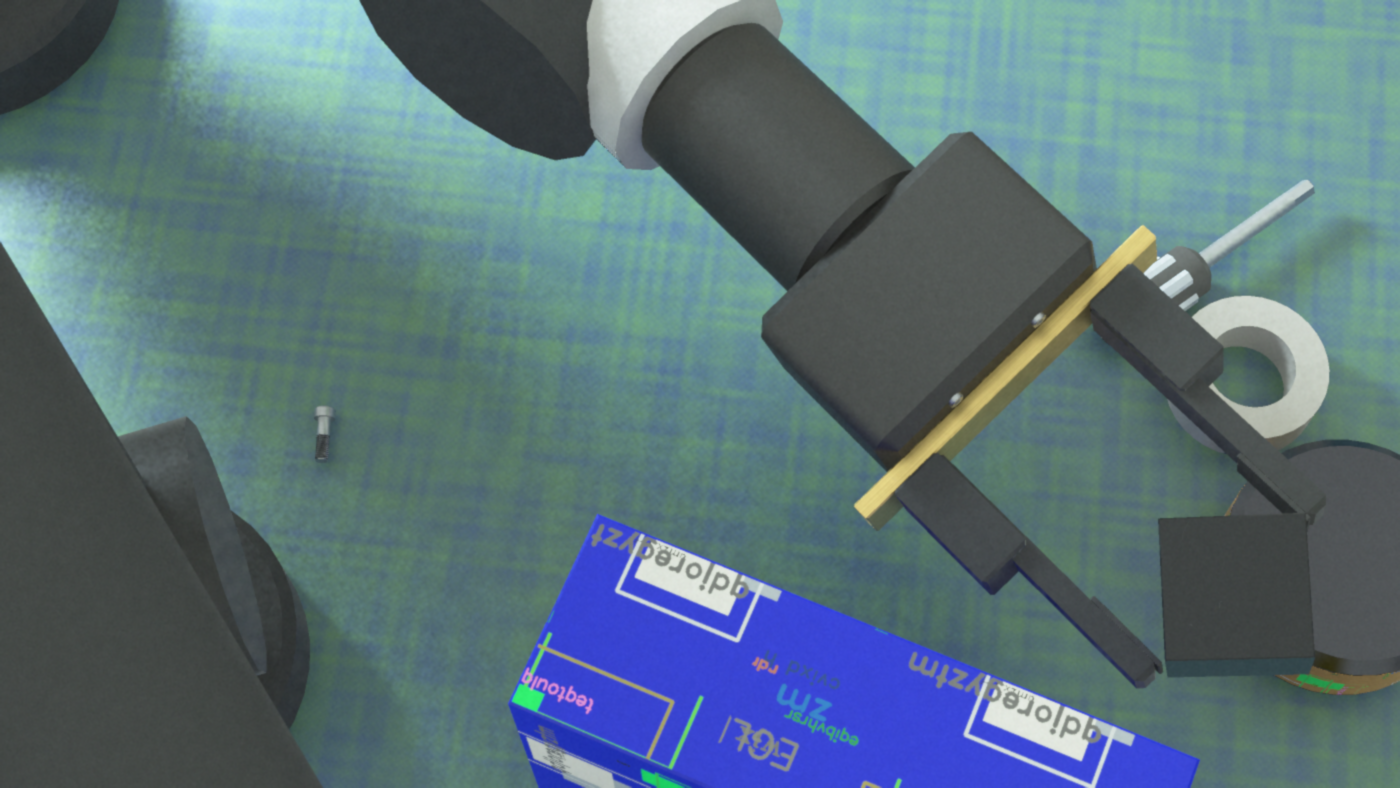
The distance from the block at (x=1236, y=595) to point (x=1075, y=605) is 46 mm.
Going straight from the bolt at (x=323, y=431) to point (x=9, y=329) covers 427 mm.
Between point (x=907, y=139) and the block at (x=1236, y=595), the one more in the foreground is the block at (x=1236, y=595).
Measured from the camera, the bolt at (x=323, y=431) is 812 mm away.
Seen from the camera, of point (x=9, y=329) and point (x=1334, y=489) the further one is point (x=1334, y=489).
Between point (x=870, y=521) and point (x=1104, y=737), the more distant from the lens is point (x=870, y=521).
